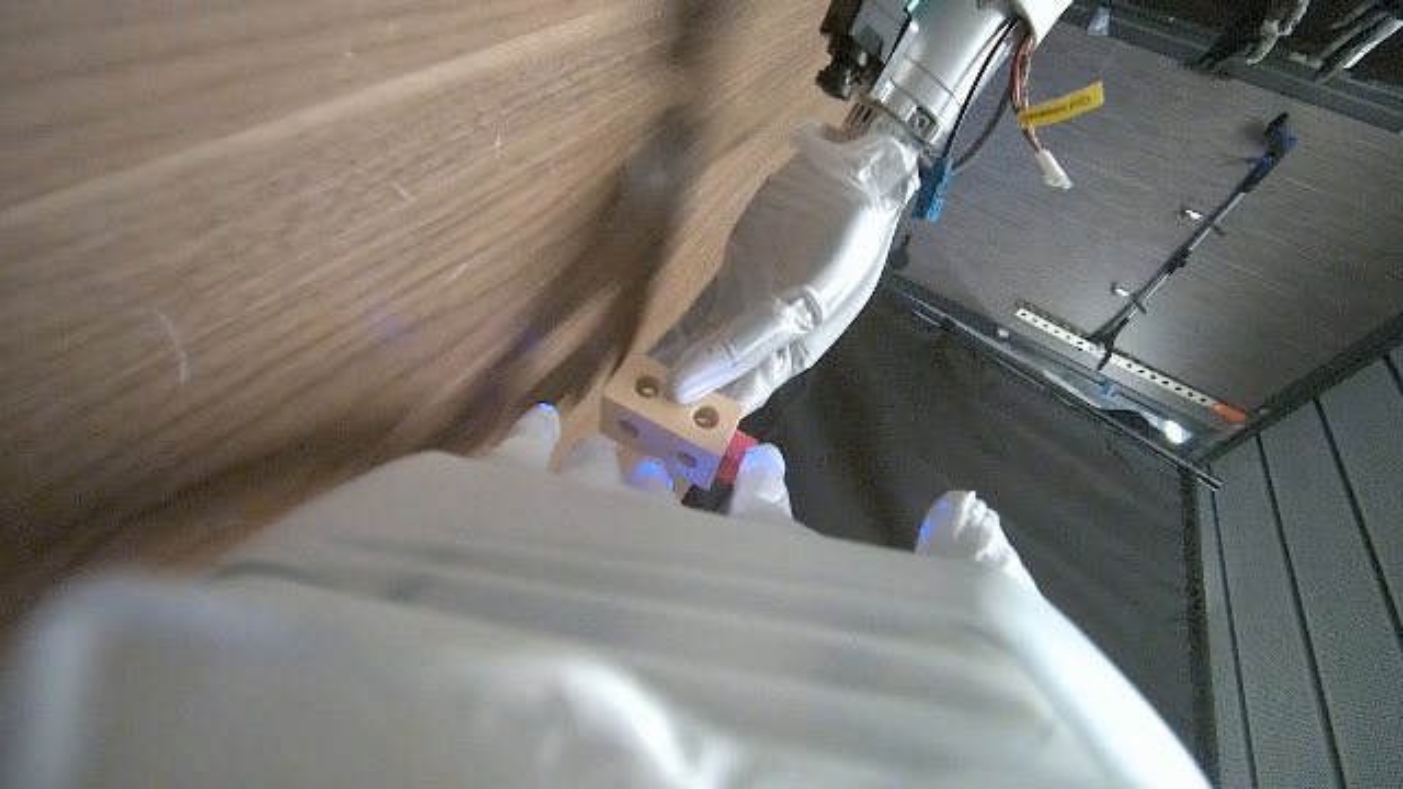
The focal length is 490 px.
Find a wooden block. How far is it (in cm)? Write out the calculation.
Position in the image: (680, 435)
Edge pixels: (606, 386), (724, 448)
Apparent size = √((724 - 606)² + (448 - 386)²) = 133 px
Physical size ≈ 6.2 cm
Distance = focal length × physical size / apparent size = 490 × 6.2 / 133 = 22.8 cm
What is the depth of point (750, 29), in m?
0.305
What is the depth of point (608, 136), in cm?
23.2
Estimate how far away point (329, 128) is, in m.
0.131
